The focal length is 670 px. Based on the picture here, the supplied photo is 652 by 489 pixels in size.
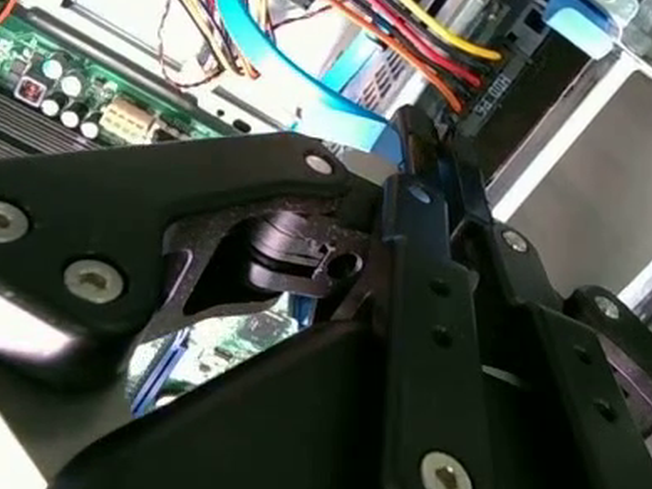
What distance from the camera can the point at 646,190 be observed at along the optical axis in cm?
21.6

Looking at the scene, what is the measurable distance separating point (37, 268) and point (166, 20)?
24.7cm

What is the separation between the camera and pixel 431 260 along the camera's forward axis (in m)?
0.099

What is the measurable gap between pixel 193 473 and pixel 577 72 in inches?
5.35

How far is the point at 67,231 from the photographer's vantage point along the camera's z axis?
7.7cm

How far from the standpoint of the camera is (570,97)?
0.166 metres

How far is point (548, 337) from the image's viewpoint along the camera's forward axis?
93 mm

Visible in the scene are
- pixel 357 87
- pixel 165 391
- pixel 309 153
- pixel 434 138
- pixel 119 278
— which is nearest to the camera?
pixel 119 278

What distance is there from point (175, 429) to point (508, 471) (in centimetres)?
3.9

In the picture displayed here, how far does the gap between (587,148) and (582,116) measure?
0.108 meters

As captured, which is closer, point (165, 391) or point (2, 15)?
point (2, 15)

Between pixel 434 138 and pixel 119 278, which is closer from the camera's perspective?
pixel 119 278

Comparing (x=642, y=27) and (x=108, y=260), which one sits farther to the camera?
(x=642, y=27)

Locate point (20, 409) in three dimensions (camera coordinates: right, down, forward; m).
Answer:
(-0.031, 0.017, 0.071)

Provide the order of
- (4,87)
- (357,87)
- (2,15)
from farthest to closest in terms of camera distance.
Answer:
(4,87) → (2,15) → (357,87)

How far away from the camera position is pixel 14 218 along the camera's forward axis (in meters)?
0.075

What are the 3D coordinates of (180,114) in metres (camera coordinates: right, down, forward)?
(-0.067, -0.060, 0.309)

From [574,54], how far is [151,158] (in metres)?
0.111

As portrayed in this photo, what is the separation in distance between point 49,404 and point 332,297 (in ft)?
0.173

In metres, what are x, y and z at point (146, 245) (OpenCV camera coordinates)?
(-0.021, 0.000, 0.080)

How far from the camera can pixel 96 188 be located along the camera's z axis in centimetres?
8.5

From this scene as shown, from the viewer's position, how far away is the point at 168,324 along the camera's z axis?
9.9 cm

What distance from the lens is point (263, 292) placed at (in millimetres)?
112
